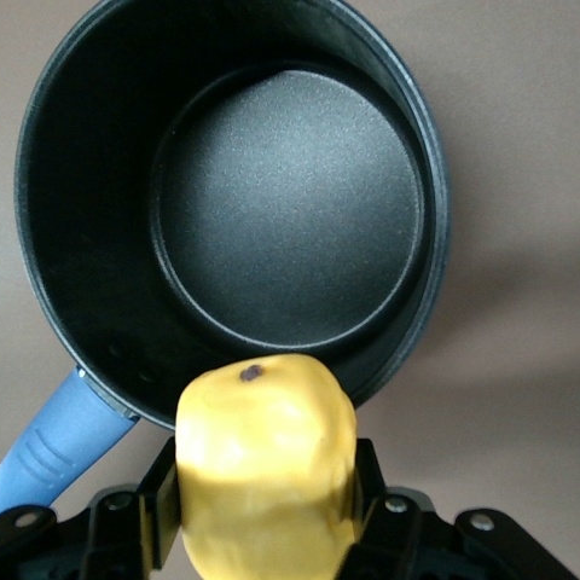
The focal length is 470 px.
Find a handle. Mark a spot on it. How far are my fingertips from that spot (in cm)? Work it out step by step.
Where the fingertips would meet: pixel (273, 462), depth ≈ 16.4 cm
Handle: pixel (76, 428), depth ≈ 21.2 cm
Ahead = object depth - fingertip depth = 21.2 - 16.4 = 4.8 cm
Right of the fingertips ≈ -9.3 cm
Down from the fingertips ≈ 0.2 cm
Total distance = sqrt(ahead^2 + right^2 + down^2) = sqrt(4.8^2 + (-9.3)^2 + 0.2^2) = 10.5 cm
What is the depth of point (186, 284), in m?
0.265
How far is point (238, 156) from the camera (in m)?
0.244
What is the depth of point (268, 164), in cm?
24.1
